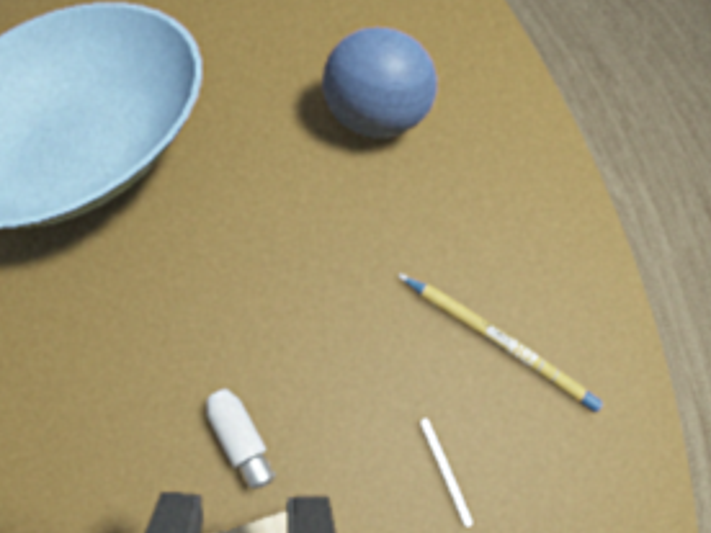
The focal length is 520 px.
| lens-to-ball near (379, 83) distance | 27cm. |
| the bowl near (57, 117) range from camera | 30cm. |
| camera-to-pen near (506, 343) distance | 26cm. |
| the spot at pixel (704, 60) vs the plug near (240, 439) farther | The spot at pixel (704, 60). |
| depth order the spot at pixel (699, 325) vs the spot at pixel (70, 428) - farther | The spot at pixel (699, 325). |
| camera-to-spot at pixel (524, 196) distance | 32cm. |
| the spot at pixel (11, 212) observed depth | 25cm. |
